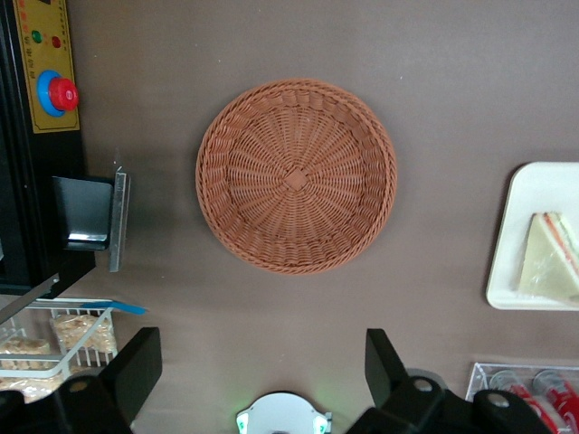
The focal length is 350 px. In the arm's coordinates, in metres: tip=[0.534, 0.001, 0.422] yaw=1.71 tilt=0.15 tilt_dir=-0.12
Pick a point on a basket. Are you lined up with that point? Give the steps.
Basket: pixel (297, 176)
Spot straight below the gripper: (292, 175)
Error right in the image ~ 0.008 m
Error up in the image ~ -0.003 m
Image right, in the arm's axes = (cos(yaw), sin(yaw)) = (cos(1.71), sin(1.71)) = (-0.139, 0.990)
Image up, in the arm's axes = (-sin(yaw), cos(yaw)) = (-0.990, -0.139)
Move = error right * image right + error up * image up = 0.008 * (-0.139, 0.990) + (-0.003) * (-0.990, -0.139) = (0.002, 0.008) m
New position = tip + move = (0.534, 0.001) + (0.002, 0.008) = (0.536, 0.009) m
Length of the move = sqrt(0.002**2 + 0.008**2) = 0.008 m
Lined up (within 0.02 m)? 0.008 < 0.02, so yes
